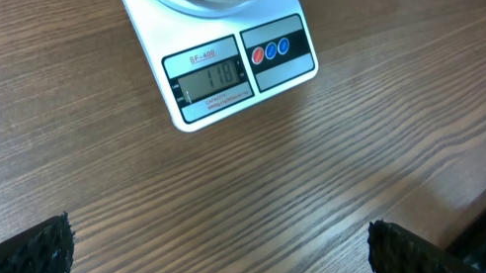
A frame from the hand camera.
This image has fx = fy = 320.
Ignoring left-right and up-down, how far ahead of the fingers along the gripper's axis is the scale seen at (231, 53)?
Roughly 19.5 cm

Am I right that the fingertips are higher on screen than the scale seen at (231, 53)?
No

